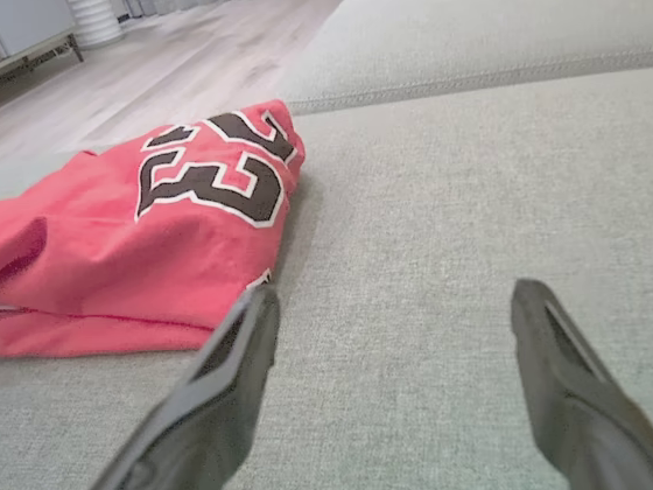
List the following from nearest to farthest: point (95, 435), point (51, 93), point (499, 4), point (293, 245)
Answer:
point (95, 435), point (293, 245), point (499, 4), point (51, 93)

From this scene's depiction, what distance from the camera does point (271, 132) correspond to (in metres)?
0.289

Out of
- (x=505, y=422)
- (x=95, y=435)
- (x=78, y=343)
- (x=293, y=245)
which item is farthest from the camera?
(x=293, y=245)

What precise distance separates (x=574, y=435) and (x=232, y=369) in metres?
0.051

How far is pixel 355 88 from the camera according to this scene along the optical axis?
0.615 m

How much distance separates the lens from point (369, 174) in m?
0.325

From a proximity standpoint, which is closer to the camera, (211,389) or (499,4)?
(211,389)

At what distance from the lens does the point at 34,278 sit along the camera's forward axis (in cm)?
24.5

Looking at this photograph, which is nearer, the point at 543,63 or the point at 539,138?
the point at 539,138

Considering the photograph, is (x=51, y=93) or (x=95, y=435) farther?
(x=51, y=93)

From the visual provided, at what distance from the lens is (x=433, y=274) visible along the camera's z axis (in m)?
0.235

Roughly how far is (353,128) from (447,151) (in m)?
0.092

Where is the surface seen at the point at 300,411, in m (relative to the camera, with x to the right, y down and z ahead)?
(-0.008, 0.054, 0.188)

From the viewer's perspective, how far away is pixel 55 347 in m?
0.246

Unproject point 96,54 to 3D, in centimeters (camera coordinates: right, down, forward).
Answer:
(-116.5, -97.3, 308.1)

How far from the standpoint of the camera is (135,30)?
3399 mm

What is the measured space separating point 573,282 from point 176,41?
3012mm

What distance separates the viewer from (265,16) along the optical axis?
9.740 feet

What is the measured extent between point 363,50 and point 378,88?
0.266 ft

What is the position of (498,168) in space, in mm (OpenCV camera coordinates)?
(90, -40, 296)

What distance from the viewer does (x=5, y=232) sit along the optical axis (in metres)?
0.256

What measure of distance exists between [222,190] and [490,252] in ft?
0.380

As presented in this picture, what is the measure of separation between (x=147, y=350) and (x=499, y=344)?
139mm
